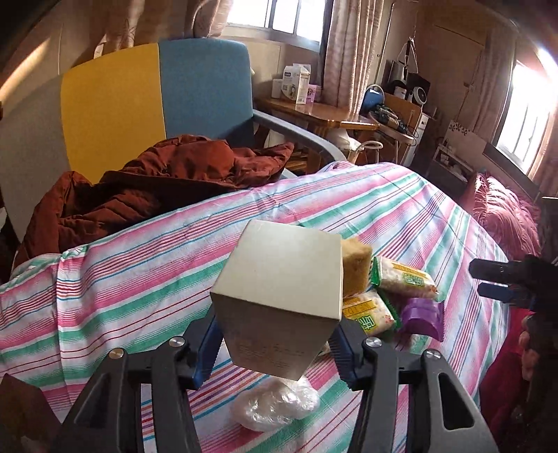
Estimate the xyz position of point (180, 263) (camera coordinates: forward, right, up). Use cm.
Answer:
(23.0, -10.8, -2.4)

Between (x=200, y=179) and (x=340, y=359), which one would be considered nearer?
(x=340, y=359)

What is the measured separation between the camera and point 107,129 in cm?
47.1

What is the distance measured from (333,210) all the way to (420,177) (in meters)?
0.458

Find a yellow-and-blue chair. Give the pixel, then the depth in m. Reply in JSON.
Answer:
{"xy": [157, 101], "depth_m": 0.531}

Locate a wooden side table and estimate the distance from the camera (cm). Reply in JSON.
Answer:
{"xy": [314, 115], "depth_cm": 78.6}

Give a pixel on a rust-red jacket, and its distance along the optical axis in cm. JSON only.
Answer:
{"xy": [157, 184], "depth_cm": 33.3}

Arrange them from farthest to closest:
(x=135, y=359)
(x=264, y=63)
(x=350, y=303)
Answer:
(x=264, y=63), (x=350, y=303), (x=135, y=359)

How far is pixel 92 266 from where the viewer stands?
0.661ft

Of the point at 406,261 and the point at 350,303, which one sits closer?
the point at 350,303

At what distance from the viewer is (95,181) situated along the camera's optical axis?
52.9 cm

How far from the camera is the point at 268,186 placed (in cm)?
36.9

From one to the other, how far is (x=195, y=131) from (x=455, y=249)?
2.834 feet

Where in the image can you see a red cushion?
[505,219]

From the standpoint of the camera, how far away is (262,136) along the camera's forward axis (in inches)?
45.17

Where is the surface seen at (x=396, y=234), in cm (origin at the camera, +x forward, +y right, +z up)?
(32.4, 20.9, 1.5)

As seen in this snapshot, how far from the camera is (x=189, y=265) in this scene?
23.1 cm

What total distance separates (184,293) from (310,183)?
29.8 cm

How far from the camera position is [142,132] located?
558mm

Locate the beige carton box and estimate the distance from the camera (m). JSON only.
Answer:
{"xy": [279, 289], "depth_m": 0.081}

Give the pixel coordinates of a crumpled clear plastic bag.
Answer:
(275, 406)

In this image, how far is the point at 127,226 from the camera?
31.8 centimetres

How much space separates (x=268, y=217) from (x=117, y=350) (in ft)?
0.860
